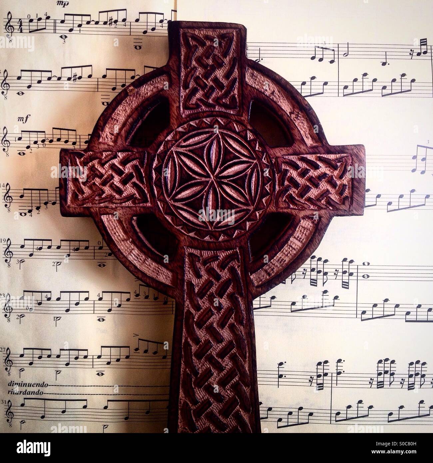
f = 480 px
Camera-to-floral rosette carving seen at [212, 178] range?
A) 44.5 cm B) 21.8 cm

B)

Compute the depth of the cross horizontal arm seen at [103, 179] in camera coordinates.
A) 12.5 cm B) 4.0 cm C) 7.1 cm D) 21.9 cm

D)

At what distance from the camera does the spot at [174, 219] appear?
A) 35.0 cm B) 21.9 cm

B)

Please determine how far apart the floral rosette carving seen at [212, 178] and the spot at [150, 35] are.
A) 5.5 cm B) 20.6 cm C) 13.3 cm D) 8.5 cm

D)

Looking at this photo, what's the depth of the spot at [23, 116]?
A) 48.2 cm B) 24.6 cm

B)

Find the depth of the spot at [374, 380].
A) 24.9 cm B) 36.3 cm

A)

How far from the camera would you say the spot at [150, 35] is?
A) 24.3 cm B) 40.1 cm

A)

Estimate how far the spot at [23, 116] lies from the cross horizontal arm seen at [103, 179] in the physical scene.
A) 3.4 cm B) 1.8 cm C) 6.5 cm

C)

